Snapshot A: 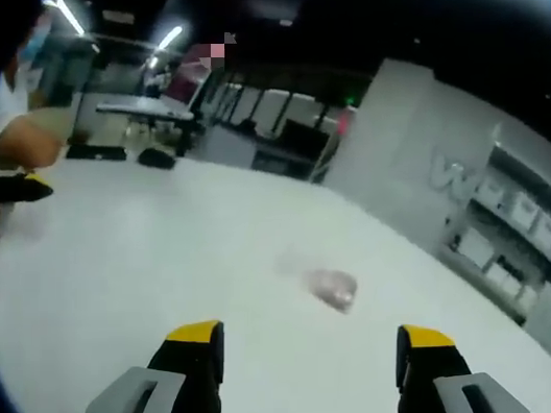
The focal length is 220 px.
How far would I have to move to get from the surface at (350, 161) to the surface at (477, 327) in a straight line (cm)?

~264.0 centimeters

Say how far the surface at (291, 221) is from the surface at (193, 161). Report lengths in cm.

~36.0 centimeters

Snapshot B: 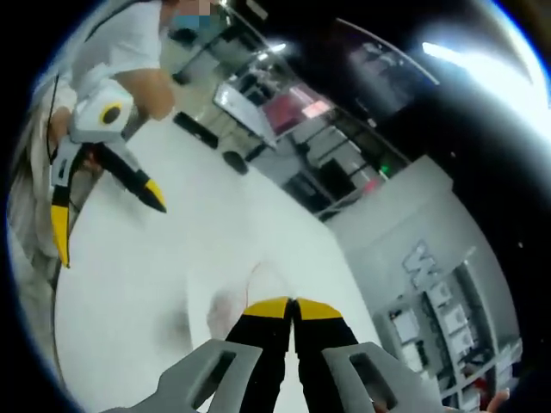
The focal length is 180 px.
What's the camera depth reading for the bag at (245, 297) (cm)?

~29.9 centimeters

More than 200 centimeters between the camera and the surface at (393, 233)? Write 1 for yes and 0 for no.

1

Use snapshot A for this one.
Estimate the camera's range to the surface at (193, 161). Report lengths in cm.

~63.0 centimeters

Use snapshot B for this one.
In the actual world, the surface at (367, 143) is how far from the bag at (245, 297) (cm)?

~412.4 centimeters

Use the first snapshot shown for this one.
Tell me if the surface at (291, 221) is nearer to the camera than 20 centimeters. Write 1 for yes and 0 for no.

0

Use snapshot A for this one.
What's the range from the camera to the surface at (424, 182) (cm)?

~222.8 centimeters

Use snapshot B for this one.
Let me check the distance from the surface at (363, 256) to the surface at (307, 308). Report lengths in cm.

~282.6 centimeters

